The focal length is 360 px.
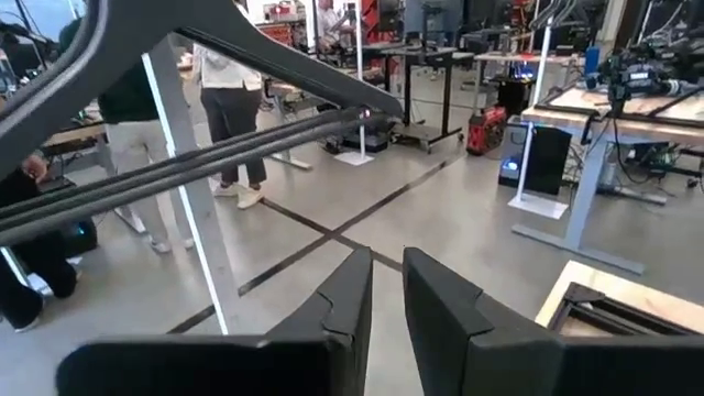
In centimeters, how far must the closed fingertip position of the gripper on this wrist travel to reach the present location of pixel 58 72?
25.9

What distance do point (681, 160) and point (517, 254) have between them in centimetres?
181.5

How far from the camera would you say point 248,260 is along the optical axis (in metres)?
2.208

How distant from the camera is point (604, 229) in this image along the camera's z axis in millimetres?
2236

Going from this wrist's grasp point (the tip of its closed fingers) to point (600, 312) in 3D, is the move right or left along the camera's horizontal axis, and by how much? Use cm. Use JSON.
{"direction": "right", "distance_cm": 43.6}

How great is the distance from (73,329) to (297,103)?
2.504 m

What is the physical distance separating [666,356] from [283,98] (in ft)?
11.621

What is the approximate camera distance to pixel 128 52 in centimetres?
24.4

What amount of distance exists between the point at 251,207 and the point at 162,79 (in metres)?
2.591

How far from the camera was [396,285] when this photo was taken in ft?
6.378

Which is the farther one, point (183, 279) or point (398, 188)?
point (398, 188)

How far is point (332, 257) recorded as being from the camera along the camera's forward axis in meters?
2.185

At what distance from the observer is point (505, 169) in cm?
283.6

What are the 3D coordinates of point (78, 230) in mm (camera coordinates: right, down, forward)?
(-1817, 193, 2320)

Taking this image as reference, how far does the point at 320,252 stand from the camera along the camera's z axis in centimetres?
223.8

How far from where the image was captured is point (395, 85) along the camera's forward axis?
418.6 cm

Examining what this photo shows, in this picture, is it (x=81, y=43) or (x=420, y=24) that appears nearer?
(x=81, y=43)

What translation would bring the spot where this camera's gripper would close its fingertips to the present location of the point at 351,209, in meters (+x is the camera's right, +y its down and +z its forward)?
(-0.033, 0.044, 2.587)

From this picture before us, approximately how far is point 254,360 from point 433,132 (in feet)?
12.915

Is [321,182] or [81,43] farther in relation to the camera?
[321,182]

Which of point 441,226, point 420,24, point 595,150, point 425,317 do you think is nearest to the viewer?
point 425,317

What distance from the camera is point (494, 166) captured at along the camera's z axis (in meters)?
3.214

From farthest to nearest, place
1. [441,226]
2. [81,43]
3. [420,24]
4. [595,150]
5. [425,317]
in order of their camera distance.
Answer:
[420,24]
[441,226]
[595,150]
[81,43]
[425,317]

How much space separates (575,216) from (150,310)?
2.366m

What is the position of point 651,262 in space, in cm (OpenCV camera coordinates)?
(163.9, 33.8, 194.1)

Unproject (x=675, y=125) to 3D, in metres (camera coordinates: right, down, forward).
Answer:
(1.414, -0.331, 1.550)

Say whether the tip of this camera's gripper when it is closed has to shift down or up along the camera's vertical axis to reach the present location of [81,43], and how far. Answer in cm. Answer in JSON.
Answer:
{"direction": "up", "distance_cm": 12.3}
